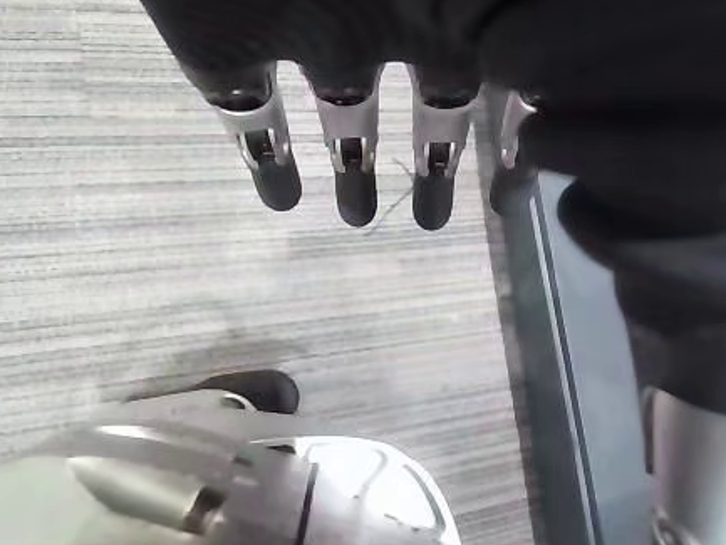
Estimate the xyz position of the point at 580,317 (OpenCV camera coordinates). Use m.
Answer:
(0.181, 0.037, 0.406)

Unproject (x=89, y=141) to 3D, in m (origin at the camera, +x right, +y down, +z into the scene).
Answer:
(-0.245, -0.115, 0.508)

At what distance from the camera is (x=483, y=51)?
0.237 ft

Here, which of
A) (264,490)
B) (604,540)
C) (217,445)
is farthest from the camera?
(604,540)

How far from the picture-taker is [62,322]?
18.74 inches

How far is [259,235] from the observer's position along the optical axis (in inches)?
20.02

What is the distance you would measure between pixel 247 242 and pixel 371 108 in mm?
378

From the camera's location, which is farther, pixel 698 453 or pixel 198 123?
pixel 198 123

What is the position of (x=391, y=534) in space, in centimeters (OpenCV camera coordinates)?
(0.7, 6.2, 11.3)

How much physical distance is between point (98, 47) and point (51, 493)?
50.8cm

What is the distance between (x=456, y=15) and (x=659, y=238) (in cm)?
3.9

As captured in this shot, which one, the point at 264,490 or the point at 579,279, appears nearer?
the point at 264,490

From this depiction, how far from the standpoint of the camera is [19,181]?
0.50 m

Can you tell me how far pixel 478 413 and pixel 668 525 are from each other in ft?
1.41

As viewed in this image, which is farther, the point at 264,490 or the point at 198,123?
the point at 198,123

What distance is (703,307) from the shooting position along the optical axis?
0.06m

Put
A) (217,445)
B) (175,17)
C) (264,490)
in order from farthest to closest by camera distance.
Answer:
(217,445), (264,490), (175,17)

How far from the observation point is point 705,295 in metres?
0.06

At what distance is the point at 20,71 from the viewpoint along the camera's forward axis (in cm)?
51.1

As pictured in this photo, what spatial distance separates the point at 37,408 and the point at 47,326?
0.07 m

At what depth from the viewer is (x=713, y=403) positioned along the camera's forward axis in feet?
0.21

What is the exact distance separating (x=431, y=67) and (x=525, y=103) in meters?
0.03

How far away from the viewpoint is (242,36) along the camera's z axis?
9.0 cm
